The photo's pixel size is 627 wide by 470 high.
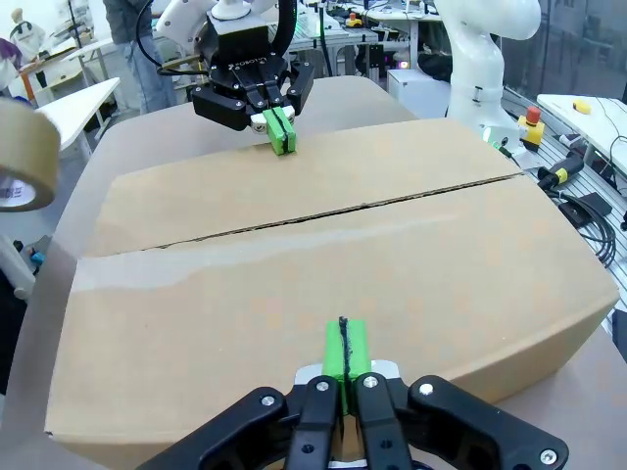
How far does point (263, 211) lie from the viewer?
23.5cm

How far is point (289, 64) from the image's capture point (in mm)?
333

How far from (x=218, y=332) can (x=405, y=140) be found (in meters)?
0.23

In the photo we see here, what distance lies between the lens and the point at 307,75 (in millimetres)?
318

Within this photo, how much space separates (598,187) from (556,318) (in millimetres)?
742

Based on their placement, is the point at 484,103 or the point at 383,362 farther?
the point at 484,103

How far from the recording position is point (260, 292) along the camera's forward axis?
17.3cm

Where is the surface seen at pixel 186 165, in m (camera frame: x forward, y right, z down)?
(0.292, -0.109, -0.064)

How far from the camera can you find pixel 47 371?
26.1 cm

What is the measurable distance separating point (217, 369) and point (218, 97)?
24.4 cm

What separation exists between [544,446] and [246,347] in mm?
124

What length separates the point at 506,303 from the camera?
0.16m

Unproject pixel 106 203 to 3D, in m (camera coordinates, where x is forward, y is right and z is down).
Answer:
(0.266, -0.175, -0.031)

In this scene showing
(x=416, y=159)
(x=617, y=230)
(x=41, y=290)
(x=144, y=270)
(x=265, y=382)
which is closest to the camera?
(x=265, y=382)

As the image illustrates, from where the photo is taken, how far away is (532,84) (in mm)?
2729

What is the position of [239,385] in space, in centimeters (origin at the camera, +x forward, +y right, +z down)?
(13.9, -3.1, 6.1)

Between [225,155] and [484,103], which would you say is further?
[484,103]

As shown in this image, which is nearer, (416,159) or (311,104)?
(416,159)

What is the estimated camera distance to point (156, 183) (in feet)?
0.91

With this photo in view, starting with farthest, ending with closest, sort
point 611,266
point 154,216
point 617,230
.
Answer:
1. point 617,230
2. point 611,266
3. point 154,216

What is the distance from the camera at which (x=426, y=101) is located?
186.5 cm

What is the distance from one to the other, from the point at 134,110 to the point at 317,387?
12.294ft

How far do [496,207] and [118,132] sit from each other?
0.70m
